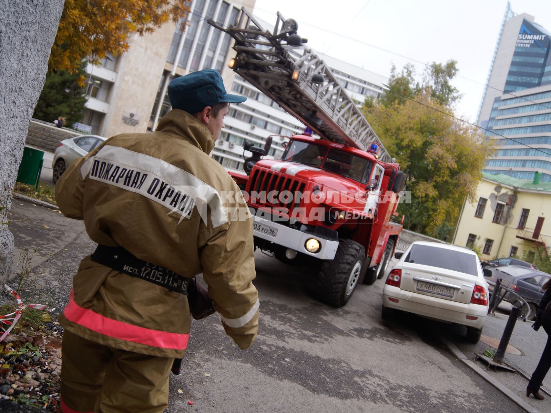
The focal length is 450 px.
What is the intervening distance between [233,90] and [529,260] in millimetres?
42617

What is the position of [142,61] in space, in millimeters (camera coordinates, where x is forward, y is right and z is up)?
(43126, -12573, 13729)

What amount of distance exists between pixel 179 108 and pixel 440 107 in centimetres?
3185

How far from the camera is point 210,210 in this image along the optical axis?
186 centimetres

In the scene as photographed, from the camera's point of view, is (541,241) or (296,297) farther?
(541,241)

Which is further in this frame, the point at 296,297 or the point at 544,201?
the point at 544,201

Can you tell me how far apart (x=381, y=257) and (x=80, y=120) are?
28309 millimetres

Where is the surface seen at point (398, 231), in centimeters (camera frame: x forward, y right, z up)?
(1141, 311, -63)

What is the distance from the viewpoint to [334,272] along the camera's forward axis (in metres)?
6.40

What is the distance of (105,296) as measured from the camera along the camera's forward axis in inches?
72.9

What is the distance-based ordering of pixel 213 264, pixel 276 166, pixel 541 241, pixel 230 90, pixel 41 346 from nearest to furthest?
pixel 213 264 < pixel 41 346 < pixel 276 166 < pixel 541 241 < pixel 230 90

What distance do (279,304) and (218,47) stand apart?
164 feet

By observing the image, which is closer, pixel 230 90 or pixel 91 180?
pixel 91 180

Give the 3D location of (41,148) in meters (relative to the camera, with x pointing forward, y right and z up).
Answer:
(20.26, -10.30, 2.54)

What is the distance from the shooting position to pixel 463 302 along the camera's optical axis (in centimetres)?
619

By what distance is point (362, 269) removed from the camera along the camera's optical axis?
7.53 meters

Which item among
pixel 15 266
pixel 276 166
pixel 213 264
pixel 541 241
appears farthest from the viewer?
pixel 541 241

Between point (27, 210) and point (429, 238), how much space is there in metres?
23.4

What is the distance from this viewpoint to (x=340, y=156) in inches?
316

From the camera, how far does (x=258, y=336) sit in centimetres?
487

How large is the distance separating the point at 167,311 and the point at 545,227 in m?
43.7

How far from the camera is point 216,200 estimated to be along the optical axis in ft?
6.08

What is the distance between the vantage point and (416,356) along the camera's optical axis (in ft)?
18.7
